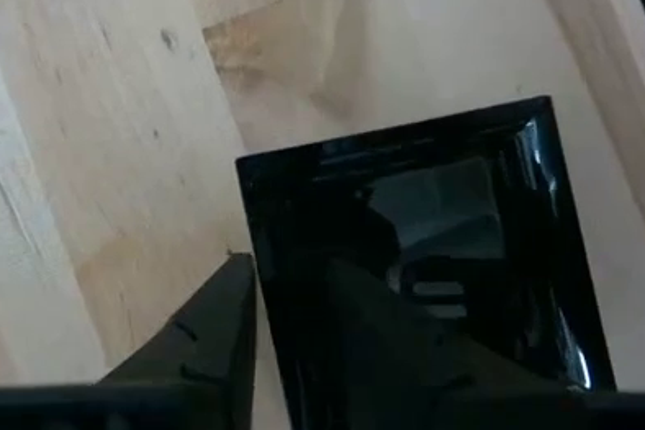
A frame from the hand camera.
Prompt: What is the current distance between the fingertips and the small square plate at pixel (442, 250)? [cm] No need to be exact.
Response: Looks like 3 cm.

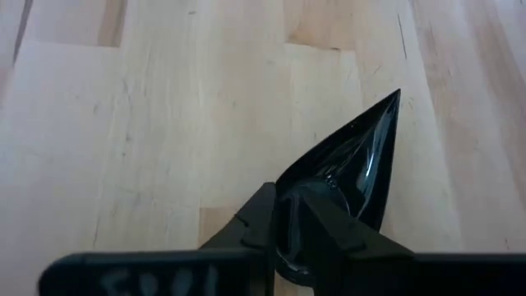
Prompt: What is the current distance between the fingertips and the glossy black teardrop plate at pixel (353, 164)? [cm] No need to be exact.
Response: Looks like 3 cm.

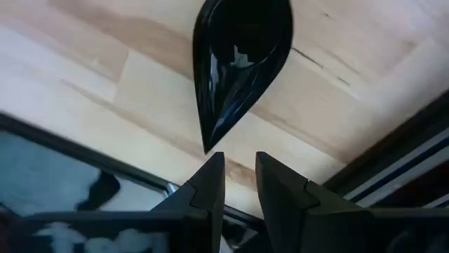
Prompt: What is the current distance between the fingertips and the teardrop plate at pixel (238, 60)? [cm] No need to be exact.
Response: Looks like 5 cm.

